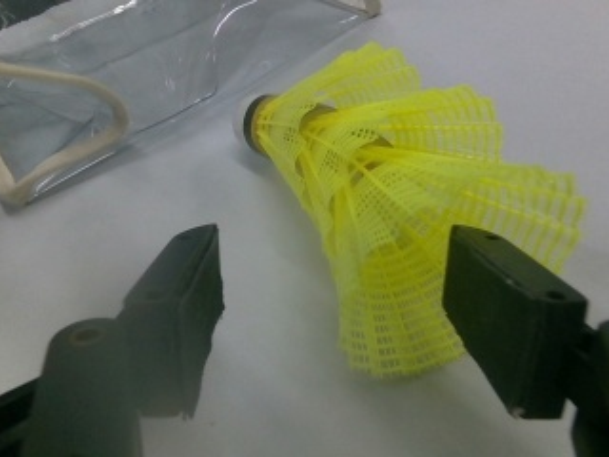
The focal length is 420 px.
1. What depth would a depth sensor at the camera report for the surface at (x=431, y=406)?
Roughly 11.3 cm
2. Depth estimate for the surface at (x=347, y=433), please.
Roughly 11.2 cm
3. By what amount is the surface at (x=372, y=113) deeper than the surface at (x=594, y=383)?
Roughly 5.8 cm
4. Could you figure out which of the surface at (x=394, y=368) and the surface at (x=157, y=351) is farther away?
The surface at (x=394, y=368)
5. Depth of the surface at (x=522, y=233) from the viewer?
Roughly 13.0 cm
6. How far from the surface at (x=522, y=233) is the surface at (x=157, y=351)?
Roughly 11.3 cm
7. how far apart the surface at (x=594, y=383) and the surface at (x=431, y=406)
Roughly 5.8 cm
